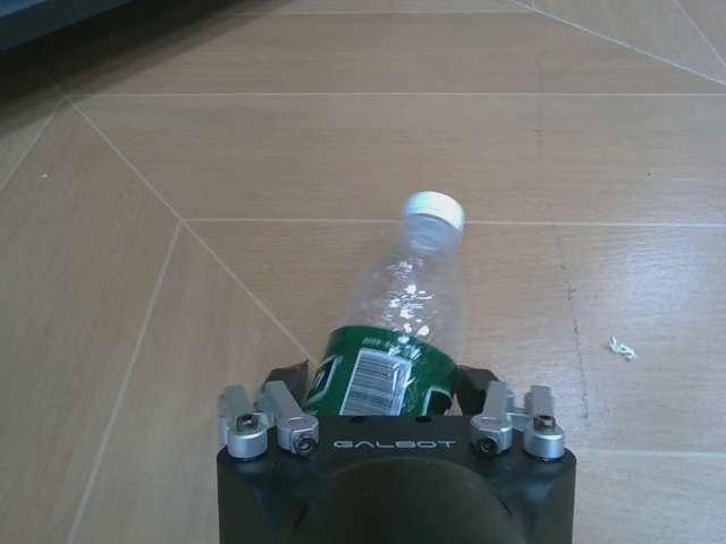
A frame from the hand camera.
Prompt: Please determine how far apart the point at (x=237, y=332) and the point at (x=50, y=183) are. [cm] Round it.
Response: 18

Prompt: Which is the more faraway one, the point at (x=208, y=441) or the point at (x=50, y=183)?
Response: point at (x=50, y=183)

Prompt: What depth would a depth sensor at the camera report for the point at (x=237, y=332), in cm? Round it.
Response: 23

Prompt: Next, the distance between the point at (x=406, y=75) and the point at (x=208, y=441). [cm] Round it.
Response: 30

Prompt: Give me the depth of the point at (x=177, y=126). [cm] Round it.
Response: 32

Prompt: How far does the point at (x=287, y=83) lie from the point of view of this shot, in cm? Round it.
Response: 35

